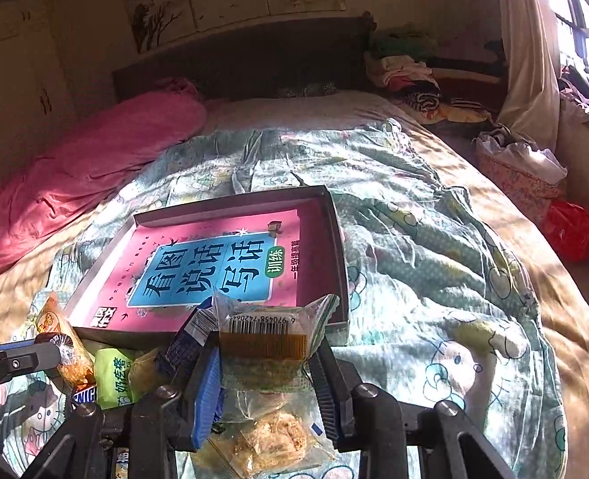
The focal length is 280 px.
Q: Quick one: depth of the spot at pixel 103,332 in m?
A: 0.198 m
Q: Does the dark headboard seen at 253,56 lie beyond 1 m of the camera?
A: Yep
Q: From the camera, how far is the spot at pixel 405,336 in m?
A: 0.203 m
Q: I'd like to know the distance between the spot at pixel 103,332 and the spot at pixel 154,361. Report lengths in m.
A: 0.067 m
